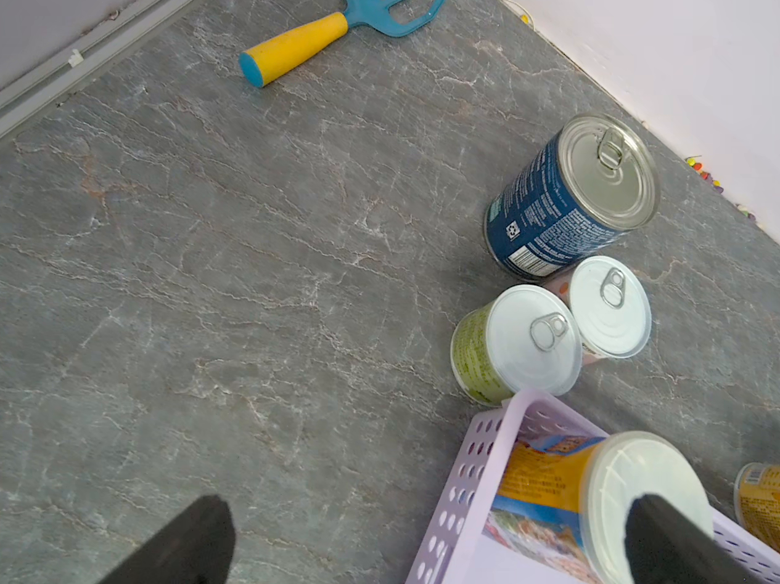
> if the hand moves 30cm straight ahead, does it still fall short of the pale-lidded can seen at [517, 342]
no
> left or right for the tall can seen at [583, 196]
right
> For the pale-lidded can seen at [517, 342], what's the left/right correction for the gripper?
right: 6.4cm
> Up or down relative to the camera picture to get the arm pointing at the tall can seen at [583, 196]?
up
> Would the hand remain short of the tall can seen at [583, 196] following a 36cm forward move along its axis?
no
